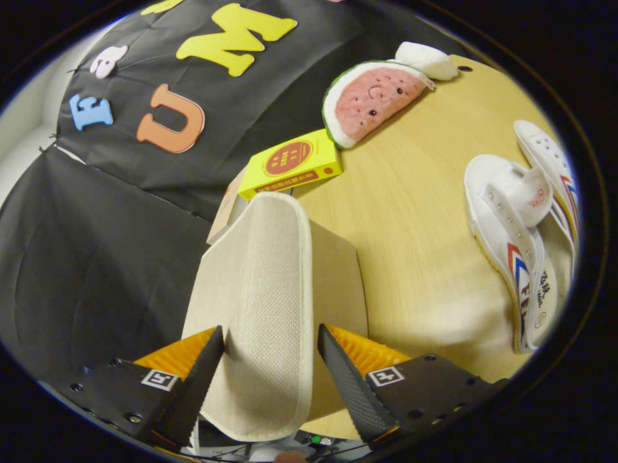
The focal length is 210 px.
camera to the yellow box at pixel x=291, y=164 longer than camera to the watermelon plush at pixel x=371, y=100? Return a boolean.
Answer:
true
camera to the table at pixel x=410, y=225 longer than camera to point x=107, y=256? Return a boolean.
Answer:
false
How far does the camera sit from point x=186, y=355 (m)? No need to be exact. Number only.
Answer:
0.08
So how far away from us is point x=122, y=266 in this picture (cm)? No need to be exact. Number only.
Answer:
62
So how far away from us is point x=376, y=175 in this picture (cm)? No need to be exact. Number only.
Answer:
36
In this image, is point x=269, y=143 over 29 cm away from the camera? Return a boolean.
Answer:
true
